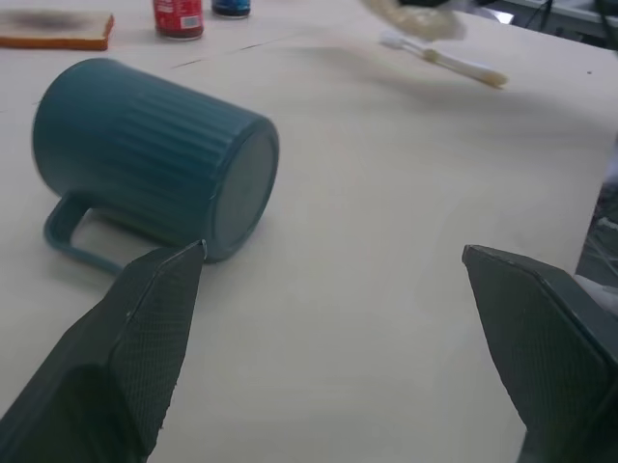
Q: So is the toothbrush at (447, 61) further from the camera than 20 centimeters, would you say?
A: yes
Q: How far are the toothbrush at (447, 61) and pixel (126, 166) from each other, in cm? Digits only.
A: 43.7
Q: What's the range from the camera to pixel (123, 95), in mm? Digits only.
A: 159
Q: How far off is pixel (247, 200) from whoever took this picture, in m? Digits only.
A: 0.177
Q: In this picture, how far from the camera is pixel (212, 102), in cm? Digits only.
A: 16.9
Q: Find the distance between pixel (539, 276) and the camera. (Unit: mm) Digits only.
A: 72
